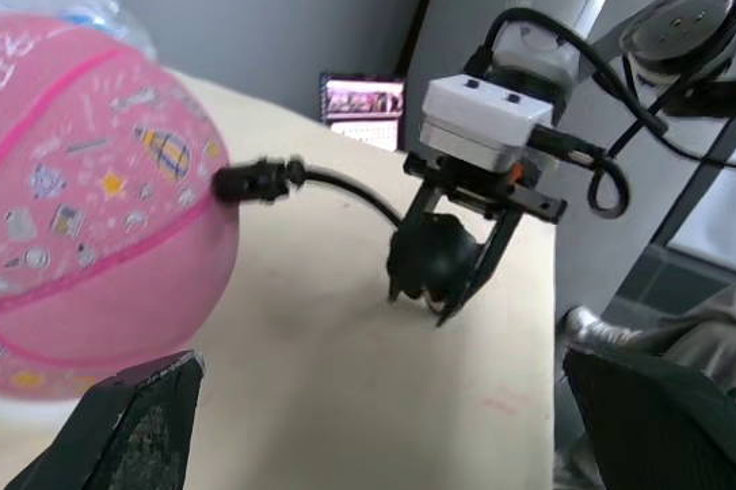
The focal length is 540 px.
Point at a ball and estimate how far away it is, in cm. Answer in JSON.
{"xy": [69, 240], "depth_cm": 18.8}
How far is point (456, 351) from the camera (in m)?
0.40
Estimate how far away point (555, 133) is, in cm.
25.0
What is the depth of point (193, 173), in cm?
21.9
